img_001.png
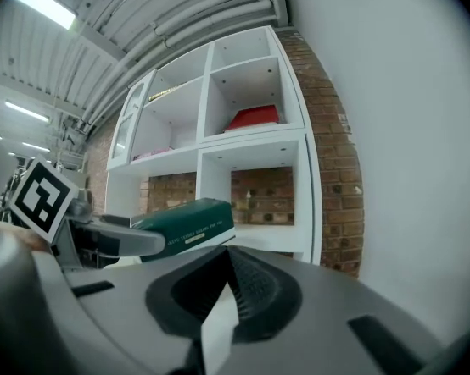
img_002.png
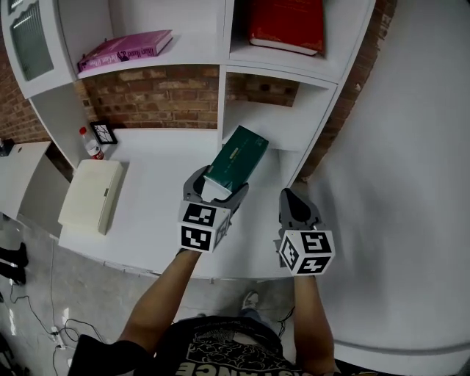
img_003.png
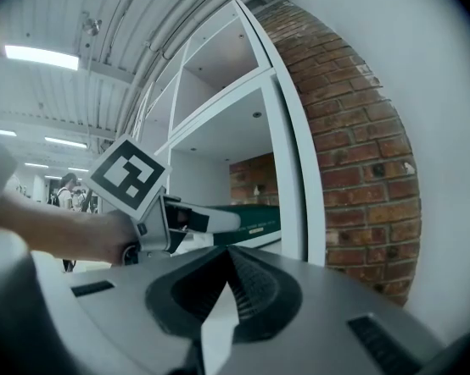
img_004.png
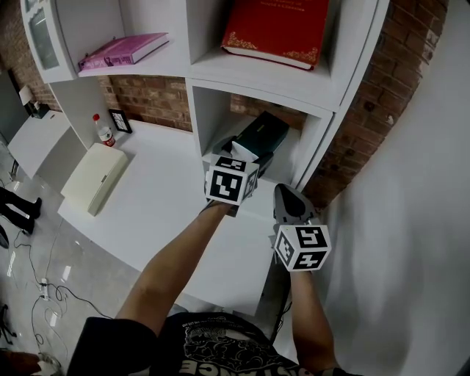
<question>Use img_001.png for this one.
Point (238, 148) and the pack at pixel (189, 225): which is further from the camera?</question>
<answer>point (238, 148)</answer>
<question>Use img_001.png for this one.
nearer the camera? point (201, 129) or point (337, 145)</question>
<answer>point (201, 129)</answer>
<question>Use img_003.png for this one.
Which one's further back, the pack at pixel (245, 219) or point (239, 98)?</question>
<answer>pack at pixel (245, 219)</answer>
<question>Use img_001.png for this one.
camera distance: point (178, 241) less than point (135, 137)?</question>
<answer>Yes</answer>
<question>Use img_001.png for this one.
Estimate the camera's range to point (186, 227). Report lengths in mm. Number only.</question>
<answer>168</answer>
